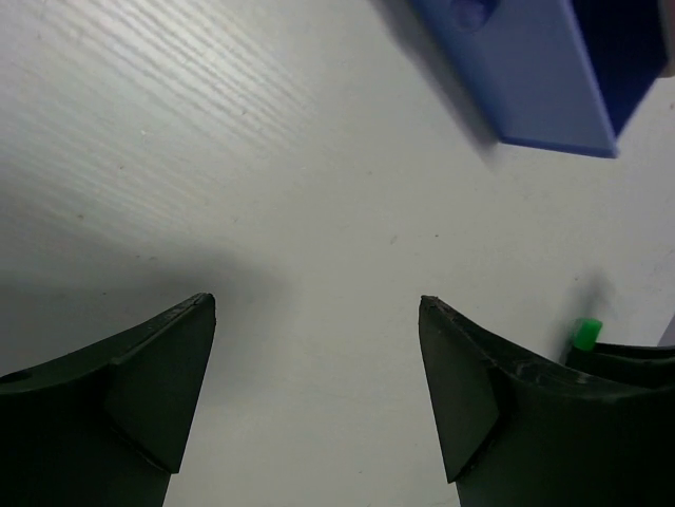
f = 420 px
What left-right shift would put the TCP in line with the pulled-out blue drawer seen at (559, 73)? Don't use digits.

right five inches

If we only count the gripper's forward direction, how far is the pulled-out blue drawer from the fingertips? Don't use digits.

five inches

